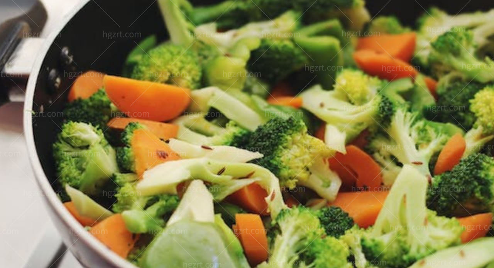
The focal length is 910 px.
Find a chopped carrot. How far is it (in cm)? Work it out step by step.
Position in the image: (146, 98)
Edge pixels: (105, 89), (187, 106)
Size in the image = √((187 - 105)² + (106 - 89)²) = 84 px
Physical size ≈ 4.2 cm
Depth = focal length × physical size / size in the image = 910 × 4.2 / 84 = 45.5 cm
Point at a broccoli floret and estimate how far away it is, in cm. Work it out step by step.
Position in the image: (287, 149)
Edge pixels: (252, 132), (312, 162)
Size in the image = √((312 - 252)² + (162 - 132)²) = 67 px
Physical size ≈ 3.2 cm
Depth = focal length × physical size / size in the image = 910 × 3.2 / 67 = 43.5 cm
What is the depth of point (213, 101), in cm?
46.0
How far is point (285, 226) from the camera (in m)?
0.403
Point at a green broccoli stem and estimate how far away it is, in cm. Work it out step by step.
Position in the image: (322, 57)
Edge pixels: (313, 36), (331, 87)
Size in the image = √((331 - 313)² + (87 - 36)²) = 54 px
Physical size ≈ 3.0 cm
Depth = focal length × physical size / size in the image = 910 × 3.0 / 54 = 50.6 cm
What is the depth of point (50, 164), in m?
0.433
